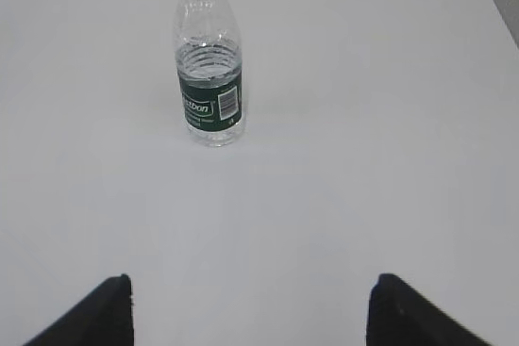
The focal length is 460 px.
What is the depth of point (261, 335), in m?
0.346
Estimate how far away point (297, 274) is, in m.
0.375
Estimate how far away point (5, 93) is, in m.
0.517
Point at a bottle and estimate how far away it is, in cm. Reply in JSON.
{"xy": [209, 70], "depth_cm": 39.2}
